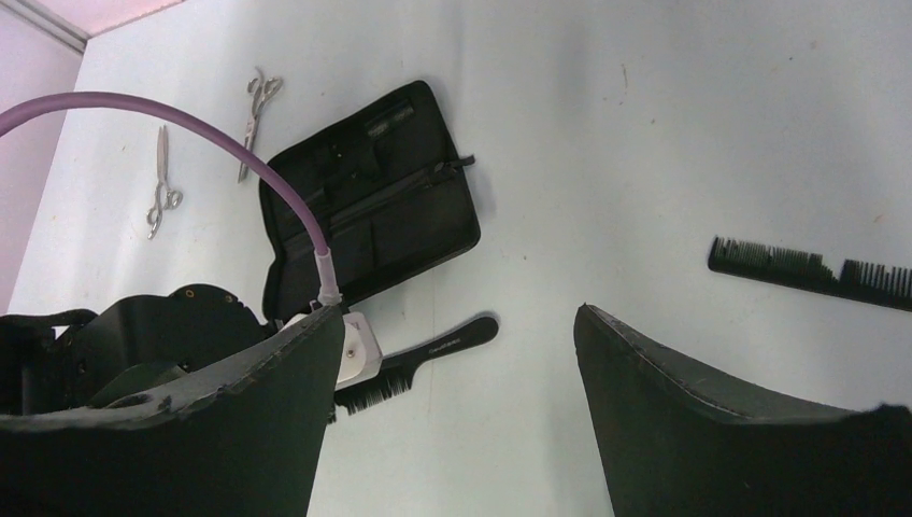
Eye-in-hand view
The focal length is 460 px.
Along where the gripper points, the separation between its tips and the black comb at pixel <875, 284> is 9.9 cm.
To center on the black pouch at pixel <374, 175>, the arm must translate left.
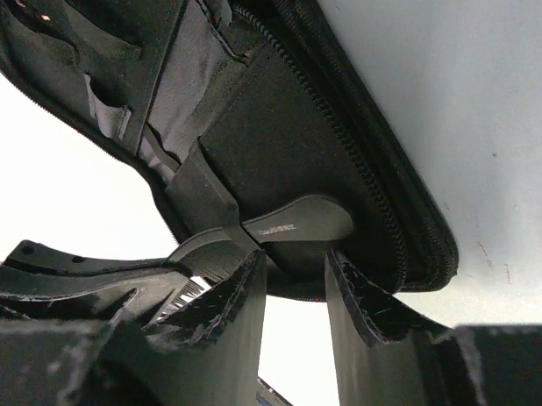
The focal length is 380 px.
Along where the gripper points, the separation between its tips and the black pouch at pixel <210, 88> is 4.6 cm.
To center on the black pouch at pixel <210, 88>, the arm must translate left.
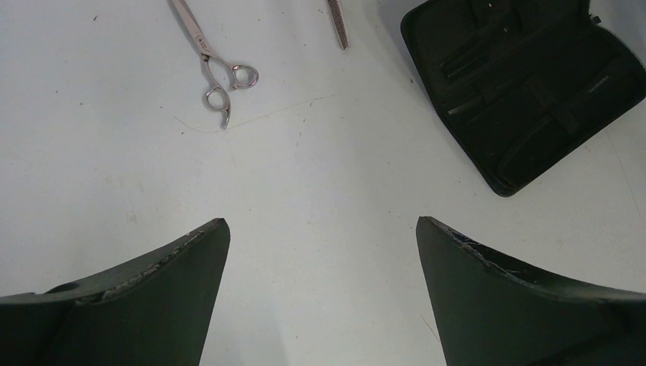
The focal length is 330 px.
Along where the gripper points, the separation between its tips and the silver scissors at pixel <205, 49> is 24.2 cm.
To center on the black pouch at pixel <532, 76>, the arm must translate right.
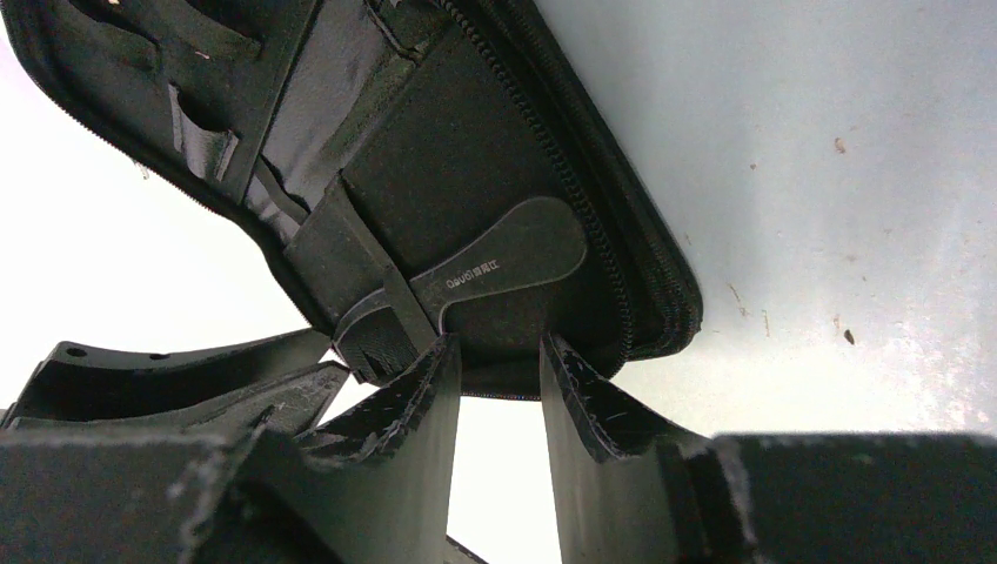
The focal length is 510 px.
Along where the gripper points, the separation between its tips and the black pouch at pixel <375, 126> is 4.7 cm.
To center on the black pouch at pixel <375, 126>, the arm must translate left.
